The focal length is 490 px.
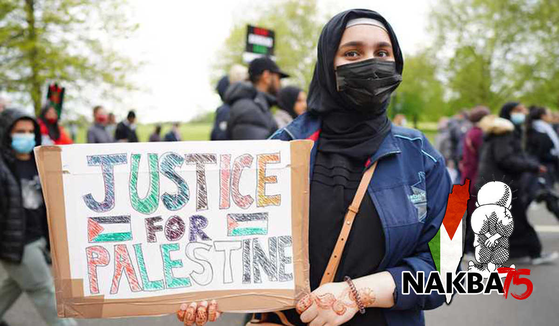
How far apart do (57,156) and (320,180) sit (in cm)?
87

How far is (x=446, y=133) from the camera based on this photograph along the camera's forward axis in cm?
1071

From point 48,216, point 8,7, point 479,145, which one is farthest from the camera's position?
point 8,7

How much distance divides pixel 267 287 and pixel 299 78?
3119 cm

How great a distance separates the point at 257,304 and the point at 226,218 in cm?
29

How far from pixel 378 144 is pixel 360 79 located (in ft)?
0.77

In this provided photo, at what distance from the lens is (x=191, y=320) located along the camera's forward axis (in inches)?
60.0

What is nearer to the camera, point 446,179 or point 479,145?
point 446,179

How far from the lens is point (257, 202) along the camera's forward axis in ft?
5.25

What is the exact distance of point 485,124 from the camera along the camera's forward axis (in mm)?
6152

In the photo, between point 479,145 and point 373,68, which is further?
point 479,145

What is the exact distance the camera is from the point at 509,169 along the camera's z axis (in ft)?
19.6

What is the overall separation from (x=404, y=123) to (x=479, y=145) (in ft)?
24.1

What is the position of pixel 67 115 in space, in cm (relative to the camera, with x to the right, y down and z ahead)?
(-651, -145, 1501)

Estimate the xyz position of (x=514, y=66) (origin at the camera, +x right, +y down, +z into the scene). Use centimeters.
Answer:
(1360, -559, 2830)

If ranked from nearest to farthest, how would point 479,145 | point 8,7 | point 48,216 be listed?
point 48,216, point 479,145, point 8,7

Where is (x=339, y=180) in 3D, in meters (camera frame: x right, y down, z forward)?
(0.21, 0.06, 1.69)

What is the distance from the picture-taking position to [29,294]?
3779mm

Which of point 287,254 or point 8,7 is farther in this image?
point 8,7

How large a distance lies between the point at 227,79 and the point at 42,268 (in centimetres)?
335

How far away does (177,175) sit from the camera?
158 cm

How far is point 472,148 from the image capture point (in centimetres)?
680

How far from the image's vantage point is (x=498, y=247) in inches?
74.8
